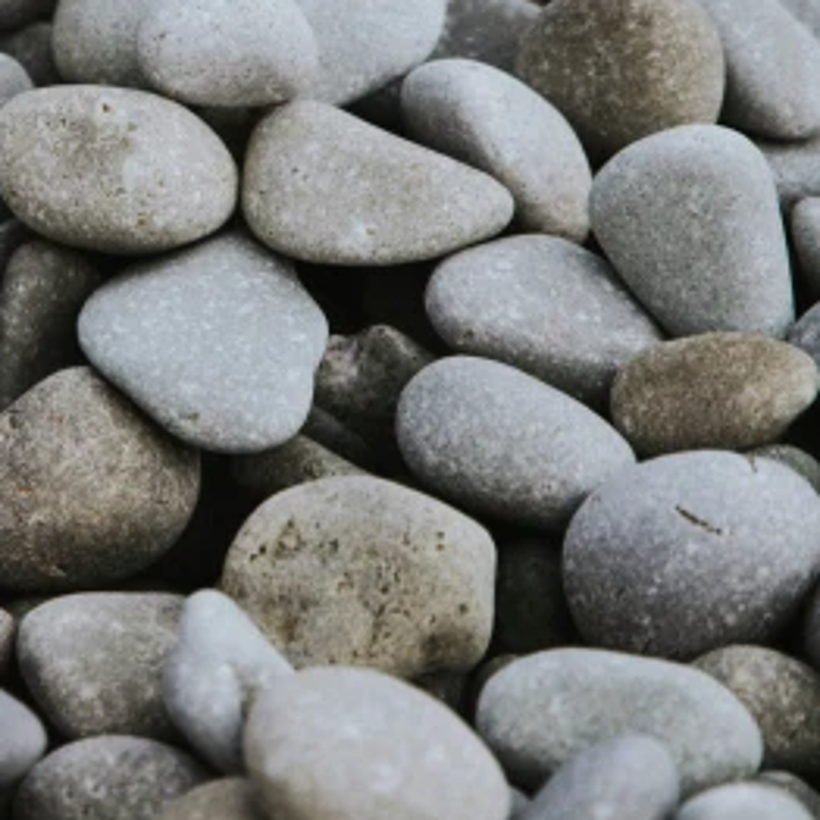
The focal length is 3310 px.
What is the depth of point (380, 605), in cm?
49.2
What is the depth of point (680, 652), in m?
0.494
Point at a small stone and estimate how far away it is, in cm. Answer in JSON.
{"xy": [374, 774], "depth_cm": 45.6}
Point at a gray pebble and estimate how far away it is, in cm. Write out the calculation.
Pixel: (615, 708)
Edges: (480, 702), (758, 733)
Apparent size = sqrt((758 - 480)^2 + (733 - 702)^2) = 280 px
Physical size: about 4.0 cm
Depth = focal length * physical size / apparent size = 3310 * 4.0 / 280 = 47.3 cm
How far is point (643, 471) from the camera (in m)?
0.501
